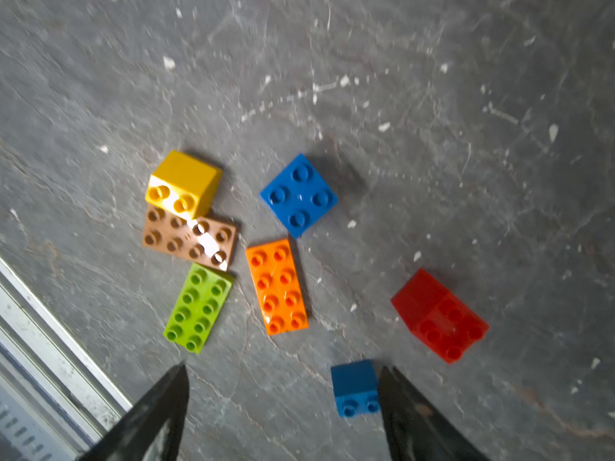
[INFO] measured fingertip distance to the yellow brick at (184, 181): 12.0 cm.
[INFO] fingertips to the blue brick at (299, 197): 8.2 cm.
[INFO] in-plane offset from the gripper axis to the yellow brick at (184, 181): 6.4 cm to the left; 4.3 cm up.
